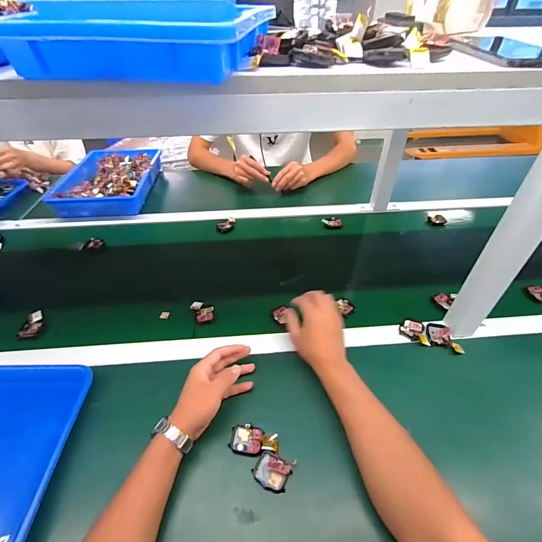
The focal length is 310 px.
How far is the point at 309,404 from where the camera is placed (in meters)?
0.460

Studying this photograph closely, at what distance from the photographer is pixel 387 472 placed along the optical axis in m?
0.360

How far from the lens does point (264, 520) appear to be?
1.259 ft

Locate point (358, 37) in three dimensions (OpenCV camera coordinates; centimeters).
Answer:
(9.5, -25.3, 34.0)

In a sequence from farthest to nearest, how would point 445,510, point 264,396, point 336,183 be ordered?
1. point 336,183
2. point 264,396
3. point 445,510

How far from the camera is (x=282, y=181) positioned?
90.2cm

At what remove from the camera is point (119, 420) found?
0.480 meters

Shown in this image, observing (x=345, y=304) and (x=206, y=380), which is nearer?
(x=206, y=380)

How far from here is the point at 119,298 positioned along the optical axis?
26.95 inches

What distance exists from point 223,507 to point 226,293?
521 mm

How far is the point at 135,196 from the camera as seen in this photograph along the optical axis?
0.835 meters

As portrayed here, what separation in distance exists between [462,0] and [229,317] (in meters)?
0.624

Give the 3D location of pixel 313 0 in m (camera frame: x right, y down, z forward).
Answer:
(0.066, -0.419, 0.486)

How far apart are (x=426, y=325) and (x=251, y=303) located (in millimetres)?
333

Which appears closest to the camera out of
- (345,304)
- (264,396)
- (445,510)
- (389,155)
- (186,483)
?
(445,510)

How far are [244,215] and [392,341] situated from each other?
524 millimetres

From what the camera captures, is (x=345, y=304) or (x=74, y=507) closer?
(x=74, y=507)

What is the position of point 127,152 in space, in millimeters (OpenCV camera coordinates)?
(-475, -393, 1037)

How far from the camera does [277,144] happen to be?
1.110 m

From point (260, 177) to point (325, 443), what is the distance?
0.701 meters

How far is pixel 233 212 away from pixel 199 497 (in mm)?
680

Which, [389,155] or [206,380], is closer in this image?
[206,380]

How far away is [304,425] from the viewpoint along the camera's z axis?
44.3 centimetres
